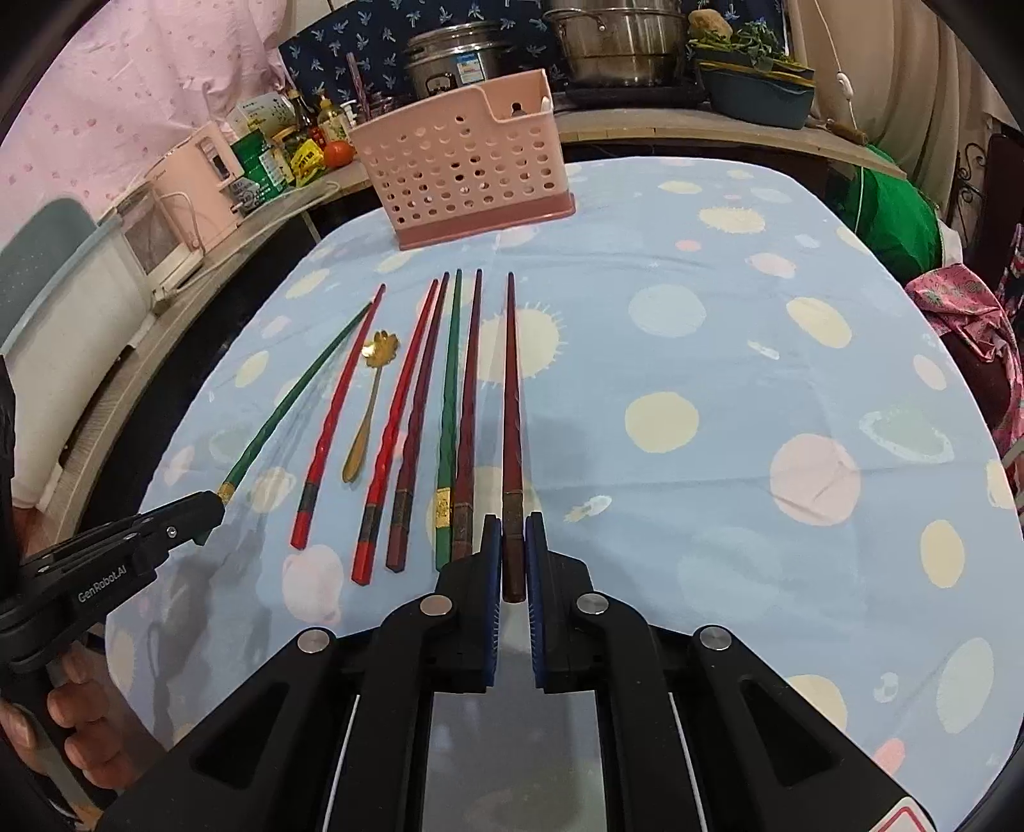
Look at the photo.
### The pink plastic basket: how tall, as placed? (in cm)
13.0 centimetres

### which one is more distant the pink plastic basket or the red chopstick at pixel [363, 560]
The pink plastic basket

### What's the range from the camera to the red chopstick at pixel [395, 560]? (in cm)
16.3 centimetres

